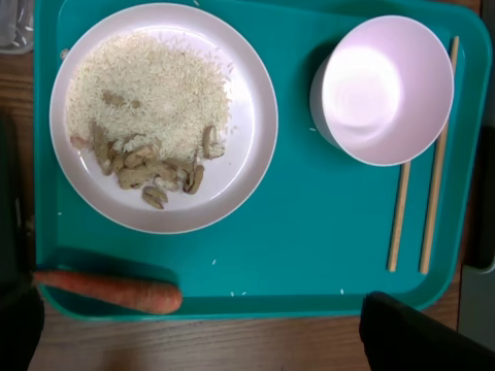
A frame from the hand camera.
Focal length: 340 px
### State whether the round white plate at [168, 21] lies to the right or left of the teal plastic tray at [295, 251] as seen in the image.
Left.

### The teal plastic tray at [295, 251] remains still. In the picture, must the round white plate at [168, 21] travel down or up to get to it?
Down.

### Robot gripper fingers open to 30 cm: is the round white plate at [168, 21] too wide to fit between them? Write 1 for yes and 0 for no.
0

